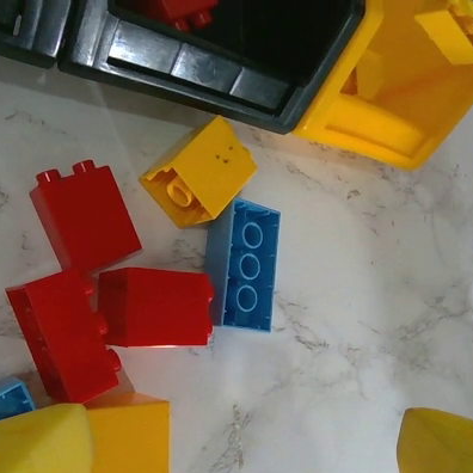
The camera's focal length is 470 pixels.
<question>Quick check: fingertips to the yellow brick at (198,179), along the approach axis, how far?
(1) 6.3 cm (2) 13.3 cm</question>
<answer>2</answer>
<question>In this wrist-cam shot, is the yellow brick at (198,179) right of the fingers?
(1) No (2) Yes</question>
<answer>1</answer>
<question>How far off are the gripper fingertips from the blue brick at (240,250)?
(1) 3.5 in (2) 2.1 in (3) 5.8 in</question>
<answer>3</answer>
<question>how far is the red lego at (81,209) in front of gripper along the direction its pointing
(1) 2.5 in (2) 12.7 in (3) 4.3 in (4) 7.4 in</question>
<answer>3</answer>
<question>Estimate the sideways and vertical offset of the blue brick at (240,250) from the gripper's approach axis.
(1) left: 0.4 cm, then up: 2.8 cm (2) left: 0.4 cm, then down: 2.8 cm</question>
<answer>2</answer>
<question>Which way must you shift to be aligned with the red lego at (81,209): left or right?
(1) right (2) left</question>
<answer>2</answer>
